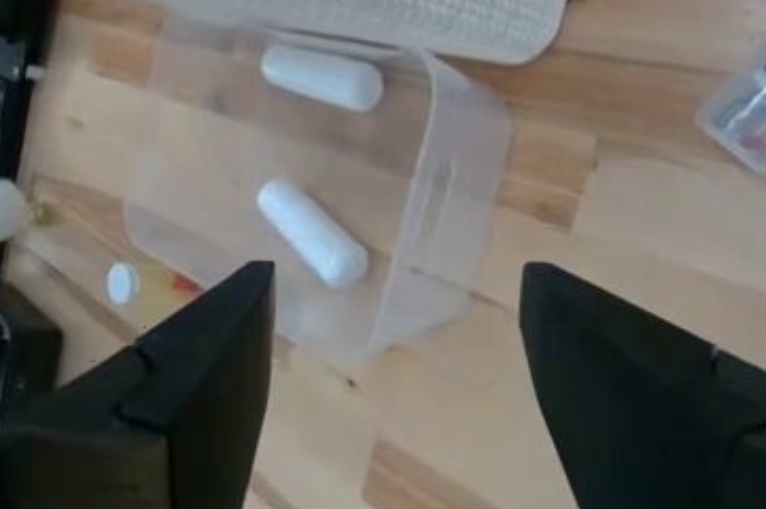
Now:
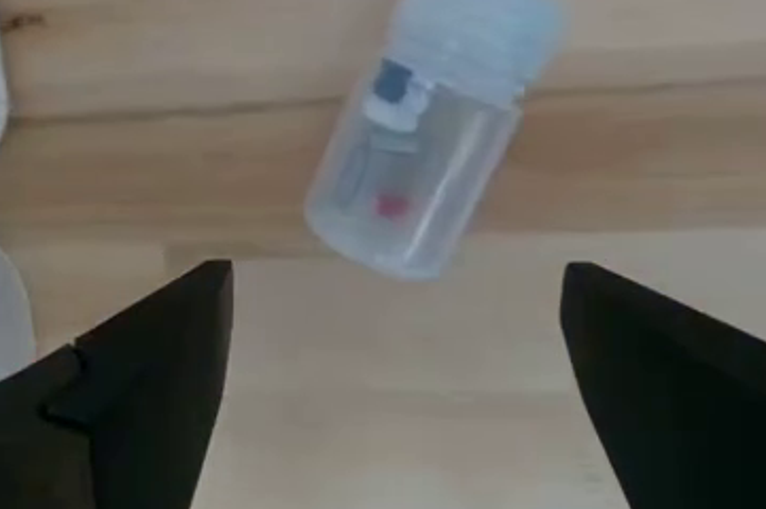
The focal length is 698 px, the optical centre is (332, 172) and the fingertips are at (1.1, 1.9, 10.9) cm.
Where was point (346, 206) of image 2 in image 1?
[723, 128]
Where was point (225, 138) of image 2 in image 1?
[659, 84]
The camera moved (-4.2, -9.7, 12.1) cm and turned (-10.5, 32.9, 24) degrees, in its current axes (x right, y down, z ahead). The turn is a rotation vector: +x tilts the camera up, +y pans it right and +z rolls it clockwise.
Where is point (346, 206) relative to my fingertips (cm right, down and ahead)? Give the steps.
In image 1: (723, 128)
Lens distortion: small
With the camera's turn undone = (723, 128) rotated by (10.5, -32.9, -24) degrees = (231, -55)
Disparity in y = -55 - 206 = -261 px
Pixels from centre = -55 - 172 = -227 px
Depth = (focal length * move down - pixels from centre * move ahead) / disparity = (698 * (-9.7) - (-227) * 12.1) / (-261) = (-6770.6 - (-2746.7)) / (-261) = -4023.9 / (-261) = 15.4 cm
Right of the camera = (x - centre x) * depth / focal length = (346 - 332) * 15.4 / 698 = 0.3 cm
Down from the camera = (y - centre y) * depth / focal length = (206 - 172) * 15.4 / 698 = 0.8 cm
From the fingertips = (right, down, depth) - fingertips = (0.3, 0.8, 15.4) - (1.1, 1.9, 10.9) = (-0.8, -1.1, 4.5) cm
Between the fingers? no
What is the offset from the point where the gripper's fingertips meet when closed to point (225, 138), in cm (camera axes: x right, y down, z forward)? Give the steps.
In image 1: (659, 84)
Lens distortion: small
With the camera's turn undone = (659, 84) rotated by (10.5, -32.9, -24) degrees = (163, -80)
Disparity in y = -80 - 138 = -218 px
Pixels from centre = -80 - 172 = -252 px
Depth = (focal length * move down - pixels from centre * move ahead) / disparity = (698 * (-9.7) - (-252) * 12.1) / (-218) = (-6770.6 - (-3049.2)) / (-218) = -3721.4 / (-218) = 17.1 cm
Right of the camera = (x - centre x) * depth / focal length = (225 - 332) * 17.1 / 698 = -2.6 cm
Down from the camera = (y - centre y) * depth / focal length = (138 - 172) * 17.1 / 698 = -0.8 cm
From the fingertips = (right, down, depth) - fingertips = (-2.6, -0.8, 17.1) - (1.1, 1.9, 10.9) = (-3.7, -2.7, 6.2) cm
Between the fingers? no
